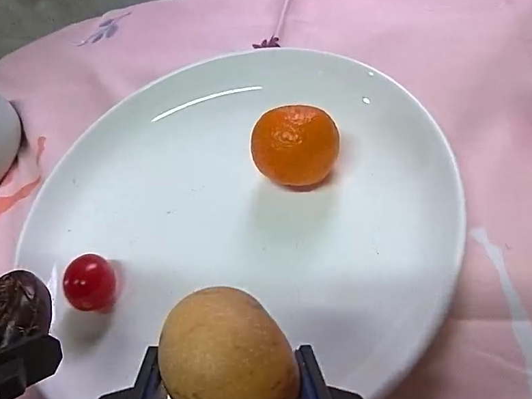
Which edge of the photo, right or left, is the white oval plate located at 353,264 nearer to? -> right
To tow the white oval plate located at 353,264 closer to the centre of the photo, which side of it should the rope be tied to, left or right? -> left
